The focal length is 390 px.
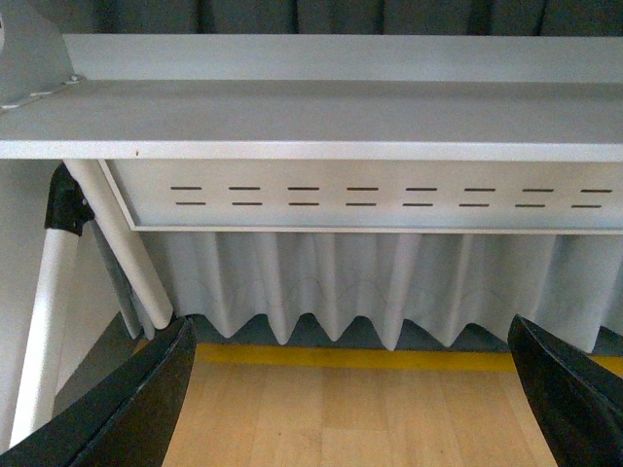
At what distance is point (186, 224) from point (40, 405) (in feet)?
0.942

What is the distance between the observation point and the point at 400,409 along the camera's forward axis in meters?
0.737

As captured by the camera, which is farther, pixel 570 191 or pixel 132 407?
pixel 570 191

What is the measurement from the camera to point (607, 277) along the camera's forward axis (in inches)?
25.74

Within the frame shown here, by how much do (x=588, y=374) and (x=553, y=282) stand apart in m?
0.761

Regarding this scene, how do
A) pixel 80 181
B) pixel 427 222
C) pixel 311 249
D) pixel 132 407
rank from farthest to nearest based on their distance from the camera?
pixel 311 249 > pixel 427 222 > pixel 80 181 > pixel 132 407

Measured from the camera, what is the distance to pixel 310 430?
2.298 feet

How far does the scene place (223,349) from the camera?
859mm

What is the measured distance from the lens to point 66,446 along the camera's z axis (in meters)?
0.060

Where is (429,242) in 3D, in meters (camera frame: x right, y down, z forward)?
(0.219, 0.007, 0.717)

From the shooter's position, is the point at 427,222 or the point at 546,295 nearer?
the point at 427,222

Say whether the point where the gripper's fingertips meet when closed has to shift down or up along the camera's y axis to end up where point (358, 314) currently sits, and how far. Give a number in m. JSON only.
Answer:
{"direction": "down", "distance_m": 0.126}

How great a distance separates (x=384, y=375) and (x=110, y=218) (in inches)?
23.35

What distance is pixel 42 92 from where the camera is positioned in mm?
460

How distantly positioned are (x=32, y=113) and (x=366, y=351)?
28.35 inches

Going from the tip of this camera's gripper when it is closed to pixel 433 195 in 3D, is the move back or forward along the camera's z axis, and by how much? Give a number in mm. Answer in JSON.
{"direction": "forward", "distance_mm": 457}

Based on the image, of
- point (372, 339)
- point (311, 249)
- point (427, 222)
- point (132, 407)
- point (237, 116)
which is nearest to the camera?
point (132, 407)

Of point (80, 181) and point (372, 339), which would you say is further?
point (372, 339)

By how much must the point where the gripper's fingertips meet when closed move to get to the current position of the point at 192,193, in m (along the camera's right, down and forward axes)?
(-0.181, -0.088, 0.460)

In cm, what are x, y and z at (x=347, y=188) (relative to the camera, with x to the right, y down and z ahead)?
(5.2, -7.4, 56.3)

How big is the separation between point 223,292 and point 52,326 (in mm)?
311

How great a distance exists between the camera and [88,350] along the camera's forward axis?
0.626 m

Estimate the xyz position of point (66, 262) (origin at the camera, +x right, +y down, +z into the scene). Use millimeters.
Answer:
(-304, 29, 479)

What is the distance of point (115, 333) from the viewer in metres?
0.711

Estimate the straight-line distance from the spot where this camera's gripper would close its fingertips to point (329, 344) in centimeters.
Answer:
78.5

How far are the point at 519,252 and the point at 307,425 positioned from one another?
48.4 centimetres

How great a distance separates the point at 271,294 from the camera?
0.722 metres
